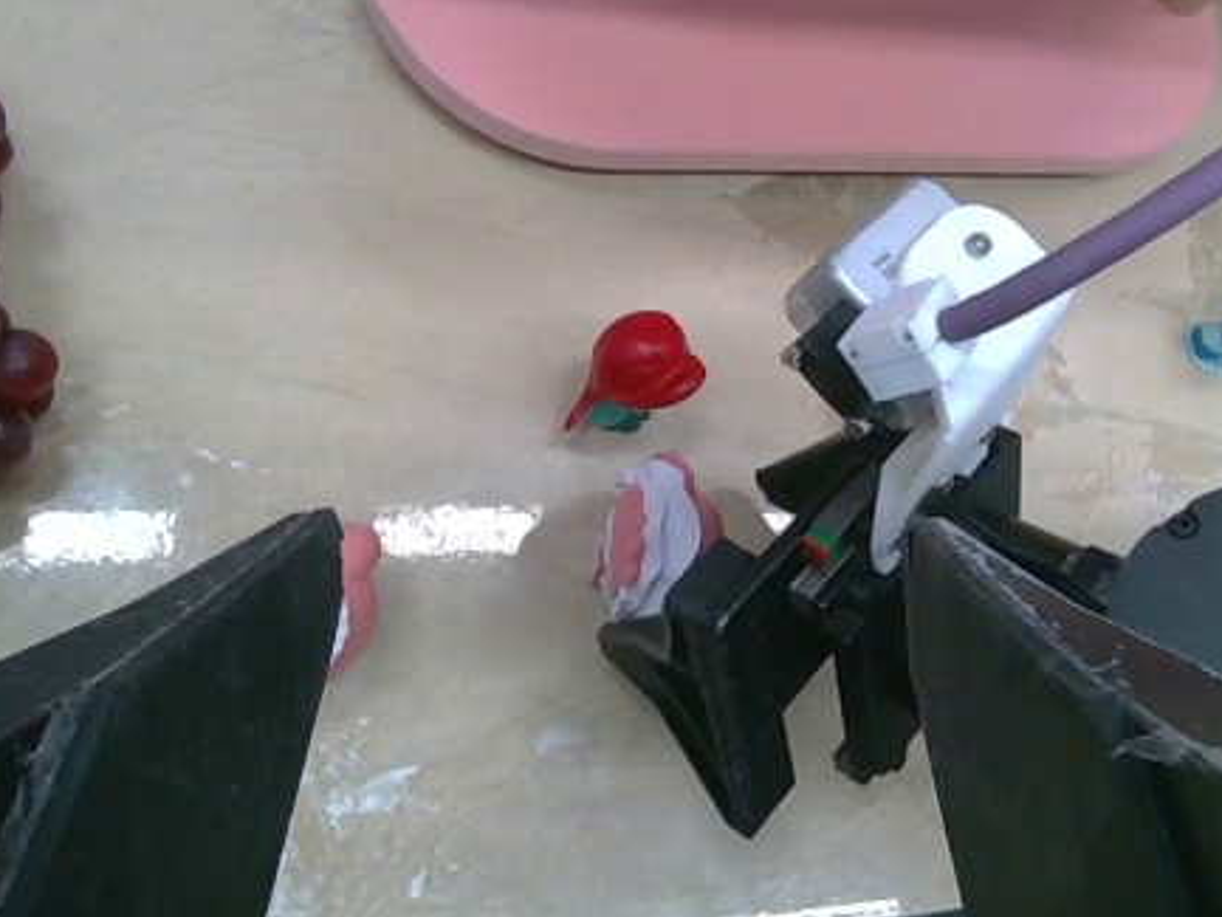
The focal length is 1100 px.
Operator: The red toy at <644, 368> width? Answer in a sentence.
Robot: My estimate is 31 mm.
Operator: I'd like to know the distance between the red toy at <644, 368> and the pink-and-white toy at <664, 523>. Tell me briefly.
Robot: About 55 mm, straight-line.
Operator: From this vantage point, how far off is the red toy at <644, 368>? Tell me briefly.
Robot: Close to 356 mm.
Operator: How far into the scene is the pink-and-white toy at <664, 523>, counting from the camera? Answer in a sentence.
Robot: I'd estimate 326 mm.
